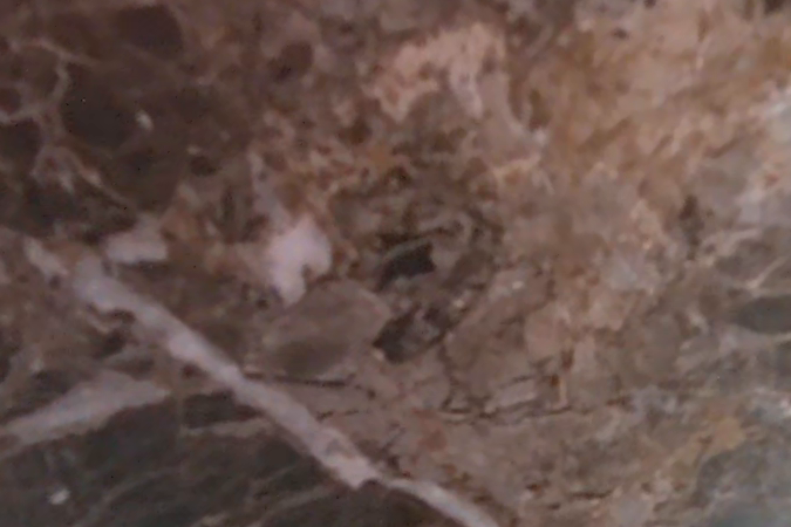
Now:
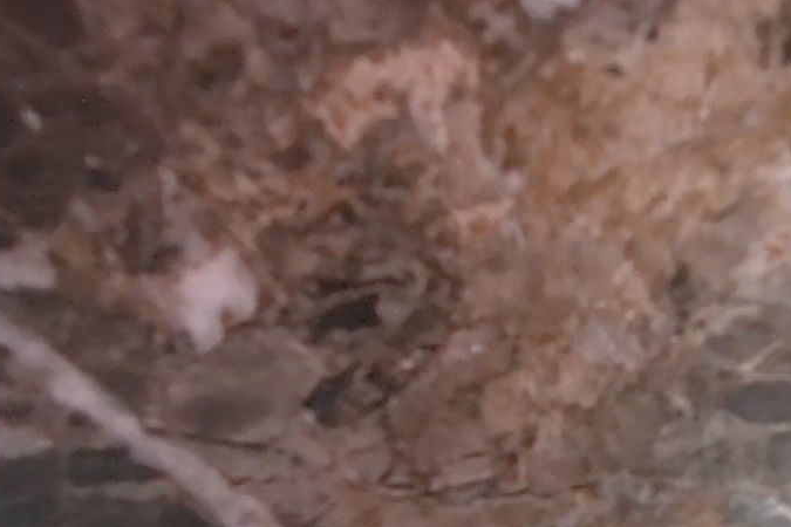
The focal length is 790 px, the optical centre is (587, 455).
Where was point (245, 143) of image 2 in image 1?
[316, 124]
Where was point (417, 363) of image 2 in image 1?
[468, 302]
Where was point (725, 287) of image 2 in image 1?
[729, 214]
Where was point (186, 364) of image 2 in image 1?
[276, 316]
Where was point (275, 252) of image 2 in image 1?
[345, 215]
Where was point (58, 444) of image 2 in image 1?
[174, 392]
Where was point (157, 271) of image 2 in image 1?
[249, 238]
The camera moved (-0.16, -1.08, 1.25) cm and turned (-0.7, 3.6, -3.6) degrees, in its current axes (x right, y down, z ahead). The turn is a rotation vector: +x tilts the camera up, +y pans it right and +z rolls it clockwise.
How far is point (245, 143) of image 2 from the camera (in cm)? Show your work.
Same point in image 1: (316, 124)
Lens distortion: small, but non-square pixels can throw off triangulation
Depth ≈ 7.6 cm
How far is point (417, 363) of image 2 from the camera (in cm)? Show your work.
Same point in image 1: (468, 302)
Lens distortion: small, but non-square pixels can throw off triangulation
Depth ≈ 8.2 cm
